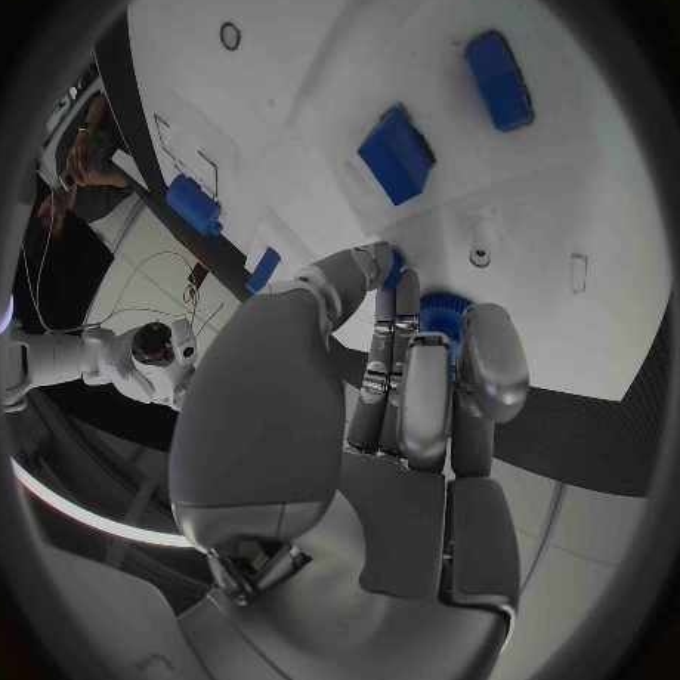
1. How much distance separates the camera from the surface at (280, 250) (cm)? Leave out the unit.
16.8
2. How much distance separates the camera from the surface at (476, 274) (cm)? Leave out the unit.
8.9
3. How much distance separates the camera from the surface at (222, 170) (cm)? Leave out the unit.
10.7
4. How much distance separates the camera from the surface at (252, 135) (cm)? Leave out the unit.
8.8
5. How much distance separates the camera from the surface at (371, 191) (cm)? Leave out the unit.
8.2
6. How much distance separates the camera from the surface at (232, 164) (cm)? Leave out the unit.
11.1
